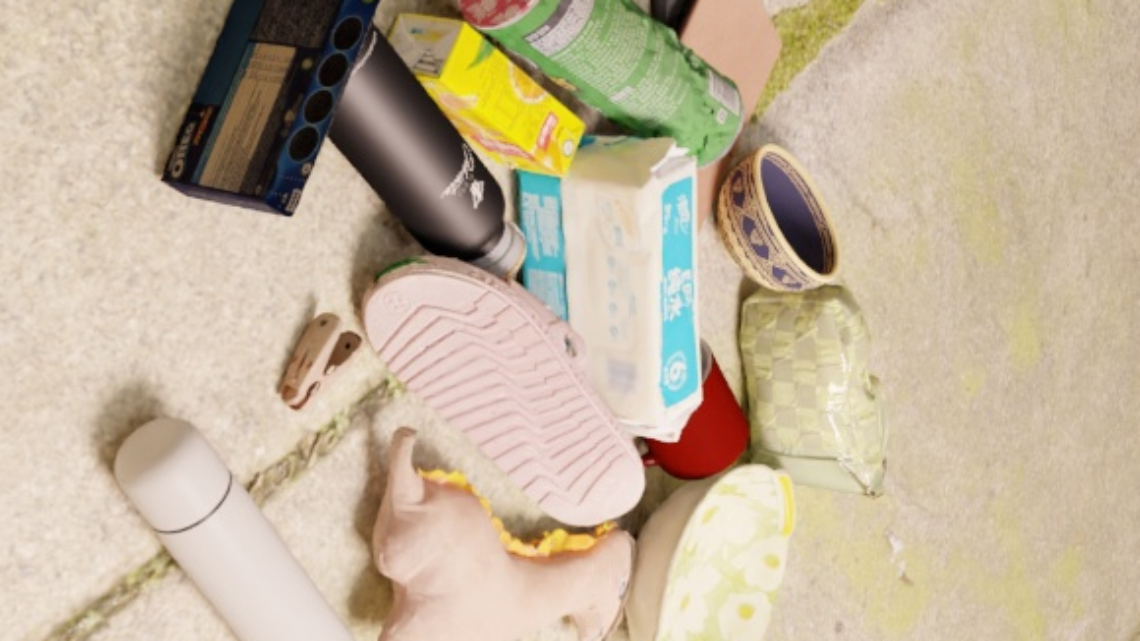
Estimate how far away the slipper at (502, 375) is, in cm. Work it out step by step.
Edge pixels: (384, 271), (640, 501)
Actual size across the line of sight ≈ 21.6 cm
Size in the image = √((640 − 384)² + (501 − 271)²) = 344 px
Focal length ≈ 1800 px
Distance from the camera = focal length × actual size ÷ size in the image = 1800 × 21.6 ÷ 344 = 113.0 cm
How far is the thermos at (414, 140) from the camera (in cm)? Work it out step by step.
Edge pixels: (351, 69), (514, 275)
Actual size across the line of sight ≈ 15.4 cm
Size in the image = √((514 − 351)² + (275 − 69)²) = 263 px
Distance from the camera = focal length × actual size ÷ size in the image = 1800 × 15.4 ÷ 263 = 105.4 cm
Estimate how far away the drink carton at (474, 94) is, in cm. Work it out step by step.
Edge pixels: (394, 19), (568, 167)
Actual size across the line of sight ≈ 13.9 cm
Size in the image = √((568 − 394)² + (167 − 19)²) = 228 px
Distance from the camera = focal length × actual size ÷ size in the image = 1800 × 13.9 ÷ 228 = 109.7 cm
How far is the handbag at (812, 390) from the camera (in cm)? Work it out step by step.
Edge pixels: (808, 289), (831, 490)
Actual size across the line of sight ≈ 16.0 cm
Size in the image = √((831 − 808)² + (490 − 289)²) = 202 px
Distance from the camera = focal length × actual size ÷ size in the image = 1800 × 16.0 ÷ 202 = 142.6 cm
